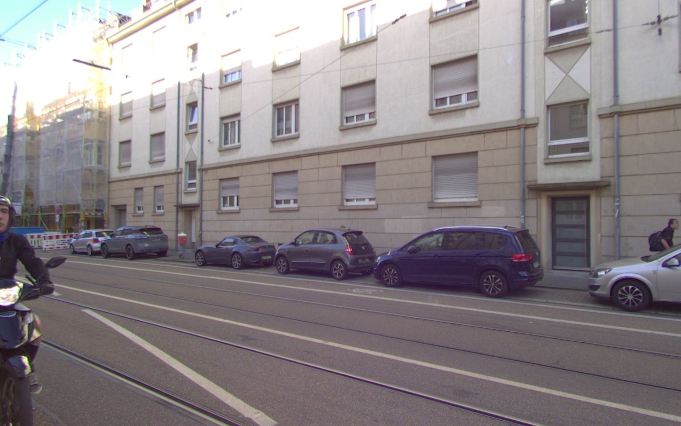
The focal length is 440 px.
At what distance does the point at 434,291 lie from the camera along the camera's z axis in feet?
36.9

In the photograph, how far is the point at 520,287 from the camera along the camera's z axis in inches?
395

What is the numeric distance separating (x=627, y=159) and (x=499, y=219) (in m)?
3.82

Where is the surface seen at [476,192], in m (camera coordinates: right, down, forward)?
(4.58, -0.67, 14.84)

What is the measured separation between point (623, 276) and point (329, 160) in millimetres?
12114

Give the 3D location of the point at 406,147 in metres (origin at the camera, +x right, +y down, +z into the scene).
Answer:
(2.47, -2.37, 16.32)

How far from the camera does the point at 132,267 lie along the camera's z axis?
18.0 m

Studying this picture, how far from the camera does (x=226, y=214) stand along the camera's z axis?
22802 mm

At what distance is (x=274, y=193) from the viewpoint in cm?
2089

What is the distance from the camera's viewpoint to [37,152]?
132ft

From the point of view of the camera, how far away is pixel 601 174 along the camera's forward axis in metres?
12.5

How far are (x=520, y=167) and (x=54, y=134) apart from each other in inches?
1313

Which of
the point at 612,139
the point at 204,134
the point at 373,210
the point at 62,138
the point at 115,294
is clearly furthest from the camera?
the point at 62,138

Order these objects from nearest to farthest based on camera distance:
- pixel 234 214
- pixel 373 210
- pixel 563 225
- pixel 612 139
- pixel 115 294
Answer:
pixel 115 294, pixel 612 139, pixel 563 225, pixel 373 210, pixel 234 214

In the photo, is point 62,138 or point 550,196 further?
point 62,138

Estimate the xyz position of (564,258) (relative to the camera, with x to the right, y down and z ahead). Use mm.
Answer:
(6843, 1350, 13451)

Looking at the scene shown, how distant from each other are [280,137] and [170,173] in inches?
355

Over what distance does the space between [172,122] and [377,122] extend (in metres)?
14.8

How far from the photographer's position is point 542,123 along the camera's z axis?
1347 cm

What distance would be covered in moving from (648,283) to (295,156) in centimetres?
1425

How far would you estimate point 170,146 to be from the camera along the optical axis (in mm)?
26428

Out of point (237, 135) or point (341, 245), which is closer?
point (341, 245)
